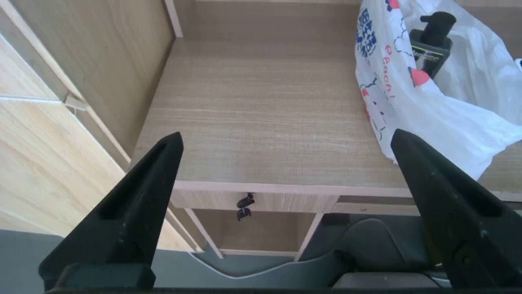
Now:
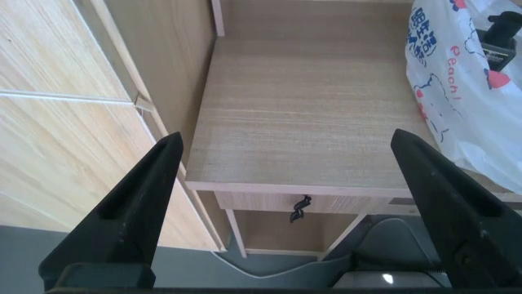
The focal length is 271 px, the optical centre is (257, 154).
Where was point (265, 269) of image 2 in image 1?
[241, 269]
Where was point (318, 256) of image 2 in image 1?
[294, 257]
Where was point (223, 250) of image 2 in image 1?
[200, 250]
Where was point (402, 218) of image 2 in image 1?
[379, 218]
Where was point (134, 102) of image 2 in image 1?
[64, 101]
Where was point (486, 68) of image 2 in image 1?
[410, 66]
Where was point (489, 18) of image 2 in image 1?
[421, 18]
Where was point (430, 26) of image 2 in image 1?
[372, 26]
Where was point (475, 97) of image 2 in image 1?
[404, 95]
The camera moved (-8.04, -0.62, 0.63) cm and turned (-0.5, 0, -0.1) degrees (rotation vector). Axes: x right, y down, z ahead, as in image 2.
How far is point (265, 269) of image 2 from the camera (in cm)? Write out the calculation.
In image 1: (241, 269)
Lens distortion: small
With the camera's turn undone = (241, 269) rotated by (0.5, 0, 0.1) degrees = (241, 266)
Shift in x = 241 - 265 = -24 px
Pixels from centre = 241 - 257 = -16 px
Depth = (focal length * move right - pixels from centre * move ahead) / shift = (271 * (-8.04) - (-16) * 0.63) / (-24) = (-2178.84 - (-10.08)) / (-24) = -2168.76 / (-24) = 90.4 cm
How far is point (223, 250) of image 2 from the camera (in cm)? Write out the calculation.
In image 1: (200, 250)
Lens distortion: small
With the camera's turn undone = (200, 250) rotated by (0.5, 0, 0.1) degrees = (200, 247)
Shift in x = 200 - 223 = -23 px
Pixels from centre = 200 - 257 = -57 px
Depth = (focal length * move right - pixels from centre * move ahead) / shift = (271 * (-8.04) - (-57) * 0.63) / (-23) = (-2178.84 - (-35.91)) / (-23) = -2142.93 / (-23) = 93.2 cm
